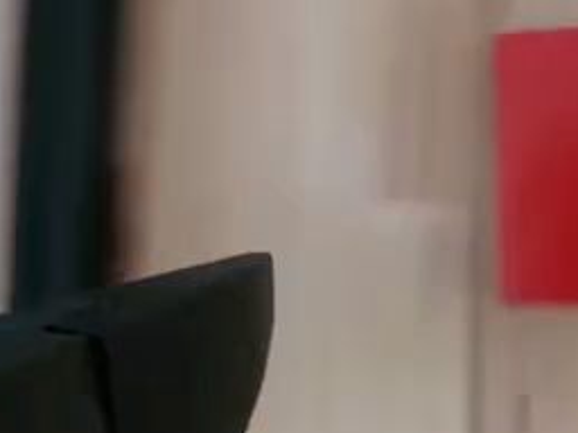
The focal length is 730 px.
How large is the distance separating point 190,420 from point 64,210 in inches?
4.83

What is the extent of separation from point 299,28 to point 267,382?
0.090 metres

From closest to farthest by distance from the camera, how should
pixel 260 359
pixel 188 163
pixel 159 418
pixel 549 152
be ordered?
pixel 159 418, pixel 260 359, pixel 549 152, pixel 188 163

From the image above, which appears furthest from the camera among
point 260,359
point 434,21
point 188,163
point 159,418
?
point 188,163

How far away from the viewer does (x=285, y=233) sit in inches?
7.37

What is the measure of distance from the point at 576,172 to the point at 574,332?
0.040m

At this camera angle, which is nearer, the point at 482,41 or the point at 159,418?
the point at 159,418

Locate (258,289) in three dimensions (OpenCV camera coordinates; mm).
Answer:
(-4, 10, 102)

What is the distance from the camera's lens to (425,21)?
0.564 ft

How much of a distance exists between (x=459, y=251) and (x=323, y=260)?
3.4cm

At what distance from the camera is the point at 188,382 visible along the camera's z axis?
0.262 ft

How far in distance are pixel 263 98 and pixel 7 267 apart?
7.8cm

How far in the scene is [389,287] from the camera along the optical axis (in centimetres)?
17.9

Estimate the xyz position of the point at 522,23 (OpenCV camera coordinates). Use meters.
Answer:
(0.055, -0.045, 0.164)

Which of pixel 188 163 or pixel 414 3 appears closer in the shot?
pixel 414 3

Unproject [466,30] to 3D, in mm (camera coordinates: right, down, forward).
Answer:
(42, -45, 168)

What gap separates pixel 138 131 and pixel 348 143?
5.8 centimetres

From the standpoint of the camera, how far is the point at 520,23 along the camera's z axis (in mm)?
164

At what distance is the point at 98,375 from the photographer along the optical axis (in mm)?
69

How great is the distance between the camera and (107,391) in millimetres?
68

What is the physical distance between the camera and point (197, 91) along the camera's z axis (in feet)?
0.635

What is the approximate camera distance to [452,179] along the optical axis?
17.2cm

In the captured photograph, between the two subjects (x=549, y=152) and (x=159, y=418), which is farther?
(x=549, y=152)
